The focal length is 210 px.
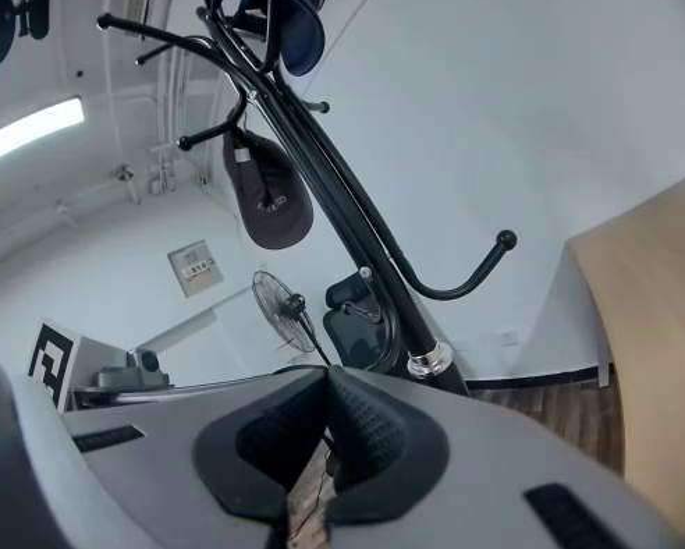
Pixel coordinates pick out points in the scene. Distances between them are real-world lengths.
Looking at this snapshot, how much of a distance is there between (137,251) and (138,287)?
1.395 ft

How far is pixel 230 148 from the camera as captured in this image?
0.361m

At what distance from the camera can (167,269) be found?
1.912 m

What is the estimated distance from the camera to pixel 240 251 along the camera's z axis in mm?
2467

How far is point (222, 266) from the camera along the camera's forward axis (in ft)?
7.512

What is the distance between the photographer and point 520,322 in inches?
33.77

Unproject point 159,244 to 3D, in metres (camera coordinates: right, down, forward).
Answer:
(-2.091, -0.327, 1.912)

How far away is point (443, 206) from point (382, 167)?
366 millimetres

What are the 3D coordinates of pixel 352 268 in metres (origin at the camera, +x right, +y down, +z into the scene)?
(0.072, -0.042, 1.450)

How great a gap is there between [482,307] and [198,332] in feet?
8.314

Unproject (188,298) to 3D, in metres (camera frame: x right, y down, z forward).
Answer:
(-1.677, 0.284, 1.976)

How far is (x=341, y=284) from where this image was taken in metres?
1.360

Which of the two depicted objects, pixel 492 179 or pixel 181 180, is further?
pixel 181 180

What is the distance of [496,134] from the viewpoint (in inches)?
24.42

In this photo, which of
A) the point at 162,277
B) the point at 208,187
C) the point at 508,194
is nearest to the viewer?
the point at 508,194

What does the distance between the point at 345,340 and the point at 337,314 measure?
0.173 meters

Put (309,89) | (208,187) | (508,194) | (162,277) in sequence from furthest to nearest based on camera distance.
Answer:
(208,187), (162,277), (309,89), (508,194)

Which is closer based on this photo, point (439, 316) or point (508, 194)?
point (508, 194)

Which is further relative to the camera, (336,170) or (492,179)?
(492,179)

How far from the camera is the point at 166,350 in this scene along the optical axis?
1.736m

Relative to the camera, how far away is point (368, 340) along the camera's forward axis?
46.57 inches

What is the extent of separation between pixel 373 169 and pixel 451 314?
88.9 centimetres

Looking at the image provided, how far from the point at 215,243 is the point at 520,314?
2.868 m
